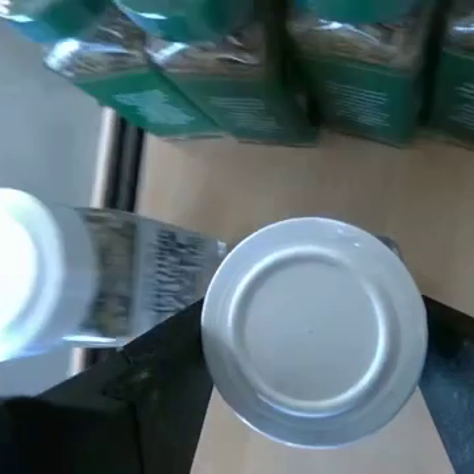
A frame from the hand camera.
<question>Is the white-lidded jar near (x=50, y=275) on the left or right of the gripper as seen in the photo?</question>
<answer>Left</answer>
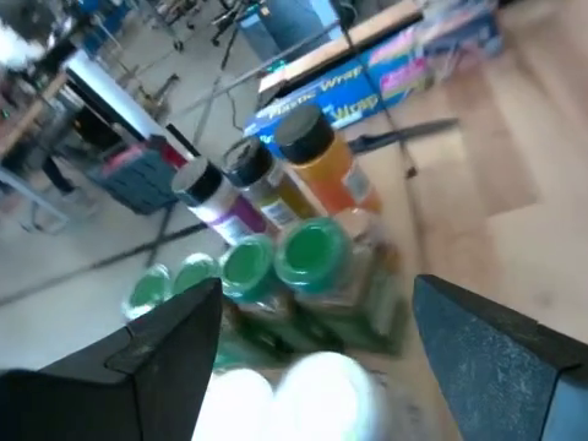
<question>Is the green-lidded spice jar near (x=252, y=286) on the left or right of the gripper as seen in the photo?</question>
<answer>Left</answer>
